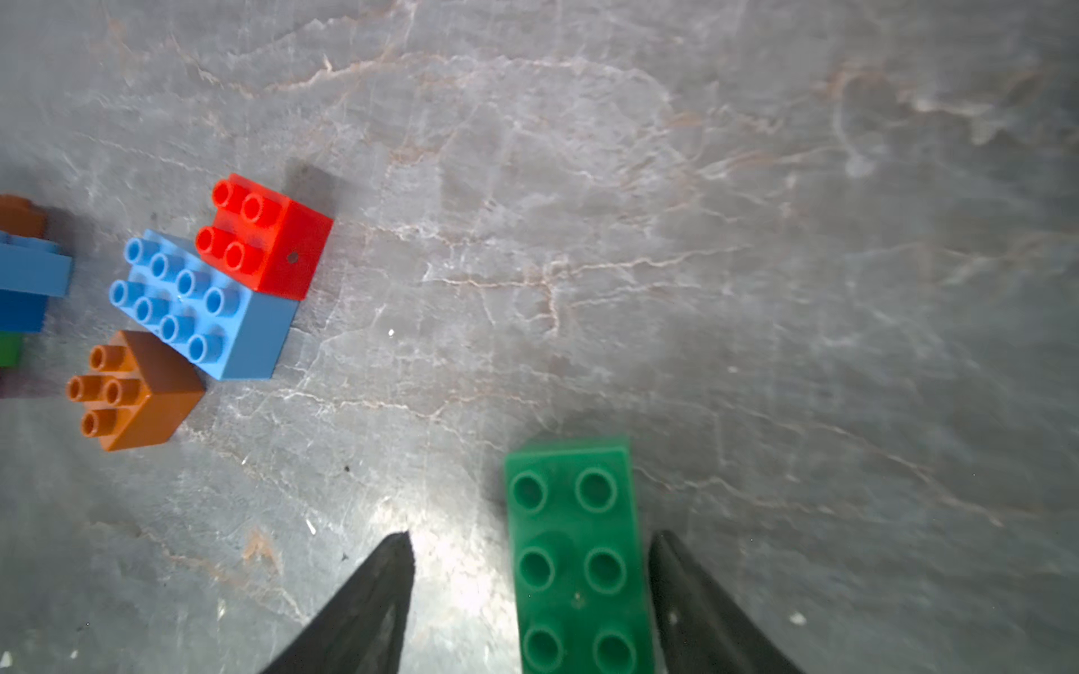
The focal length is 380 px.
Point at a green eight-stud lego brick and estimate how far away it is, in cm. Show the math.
Pixel: (571, 504)
Edges: (513, 566), (641, 554)
Apparent size = √((641 - 513)² + (566 - 554)²) = 129 px
Real size ≈ 2.8 cm
Distance from the camera = focal length × real size / apparent size = 380 × 2.8 / 129 = 8.2 cm
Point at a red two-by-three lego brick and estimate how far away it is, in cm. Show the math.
Pixel: (264, 240)
Edges: (241, 282), (280, 195)
Apparent size = √((280 - 241)² + (282 - 195)²) = 95 px
Real size ≈ 3.1 cm
Distance from the camera = focal length × real size / apparent size = 380 × 3.1 / 95 = 12.4 cm
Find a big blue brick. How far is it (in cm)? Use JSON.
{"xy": [226, 324], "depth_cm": 13.1}
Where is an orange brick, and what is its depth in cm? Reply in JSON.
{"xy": [140, 391], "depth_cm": 14.1}
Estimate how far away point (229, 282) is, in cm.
13.3
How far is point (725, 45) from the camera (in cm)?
10.8
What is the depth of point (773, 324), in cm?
9.9
